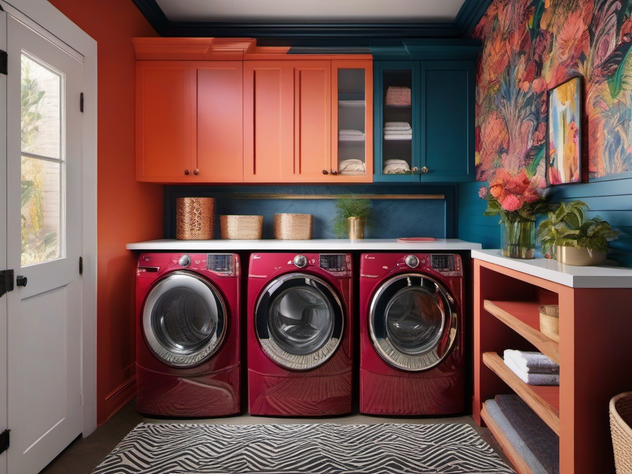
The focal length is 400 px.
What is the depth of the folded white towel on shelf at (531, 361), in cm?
153.2
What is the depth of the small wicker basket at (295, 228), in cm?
267.6
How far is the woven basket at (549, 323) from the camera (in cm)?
138.7
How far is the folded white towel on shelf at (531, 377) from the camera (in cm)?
152.1
